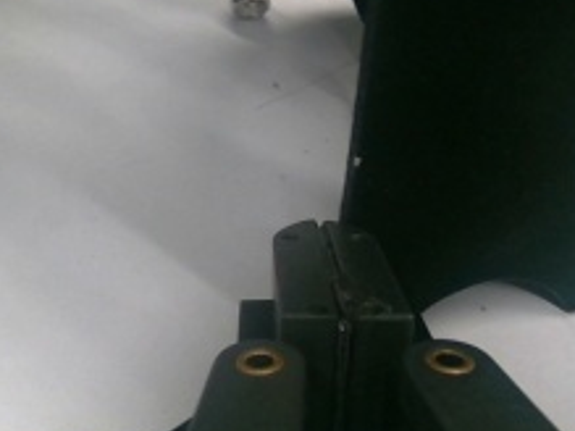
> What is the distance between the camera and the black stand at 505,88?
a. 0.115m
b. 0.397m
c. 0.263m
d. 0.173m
a
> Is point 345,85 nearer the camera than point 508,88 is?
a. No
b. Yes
a
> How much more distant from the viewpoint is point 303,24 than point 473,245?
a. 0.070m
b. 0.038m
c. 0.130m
a
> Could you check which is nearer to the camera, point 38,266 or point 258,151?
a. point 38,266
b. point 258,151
a
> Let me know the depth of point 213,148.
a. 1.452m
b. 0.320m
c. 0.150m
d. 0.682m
c
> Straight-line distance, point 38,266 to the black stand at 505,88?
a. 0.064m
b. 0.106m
b
